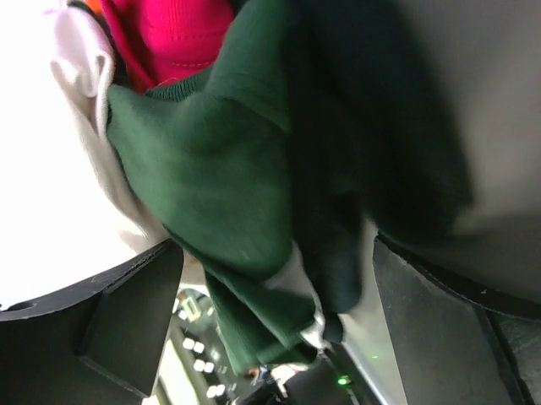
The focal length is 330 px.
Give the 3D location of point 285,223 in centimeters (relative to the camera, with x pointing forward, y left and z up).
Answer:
(9.4, -0.3, -0.6)

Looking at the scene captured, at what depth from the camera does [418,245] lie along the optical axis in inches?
4.67

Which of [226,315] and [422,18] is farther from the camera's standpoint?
[226,315]

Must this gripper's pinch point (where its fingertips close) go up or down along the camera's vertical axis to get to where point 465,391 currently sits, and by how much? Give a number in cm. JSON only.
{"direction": "down", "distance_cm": 2.5}

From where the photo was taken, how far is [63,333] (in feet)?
0.222

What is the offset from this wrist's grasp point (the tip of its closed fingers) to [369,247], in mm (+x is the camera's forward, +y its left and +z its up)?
(1, -42, -1)

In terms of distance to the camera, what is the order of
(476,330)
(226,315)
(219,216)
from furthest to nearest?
(226,315), (219,216), (476,330)

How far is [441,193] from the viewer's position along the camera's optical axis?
97mm

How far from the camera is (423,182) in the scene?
0.097 m

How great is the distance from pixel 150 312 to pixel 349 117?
0.298ft

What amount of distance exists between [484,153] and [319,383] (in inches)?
12.29

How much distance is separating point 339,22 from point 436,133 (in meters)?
0.037

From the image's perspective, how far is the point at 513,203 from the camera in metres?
0.079

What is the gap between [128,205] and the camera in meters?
0.116

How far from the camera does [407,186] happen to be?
0.328ft

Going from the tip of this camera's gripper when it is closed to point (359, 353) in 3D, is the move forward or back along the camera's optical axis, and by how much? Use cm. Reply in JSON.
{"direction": "forward", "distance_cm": 14.6}

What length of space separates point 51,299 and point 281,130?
69 mm

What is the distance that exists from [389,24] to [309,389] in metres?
0.335

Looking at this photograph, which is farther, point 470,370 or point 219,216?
point 219,216

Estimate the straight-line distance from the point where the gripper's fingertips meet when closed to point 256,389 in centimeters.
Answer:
23.4

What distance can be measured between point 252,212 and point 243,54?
4.0 centimetres

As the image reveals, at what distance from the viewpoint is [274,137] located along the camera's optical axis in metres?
0.079

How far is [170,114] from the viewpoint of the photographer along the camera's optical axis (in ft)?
0.259

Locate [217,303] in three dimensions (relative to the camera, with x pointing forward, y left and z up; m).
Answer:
(0.122, 0.021, -0.037)

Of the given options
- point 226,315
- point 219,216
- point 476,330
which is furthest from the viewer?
point 226,315

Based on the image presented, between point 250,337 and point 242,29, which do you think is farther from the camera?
point 250,337

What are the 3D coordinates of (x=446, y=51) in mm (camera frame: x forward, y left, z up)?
(74, -39, 34)
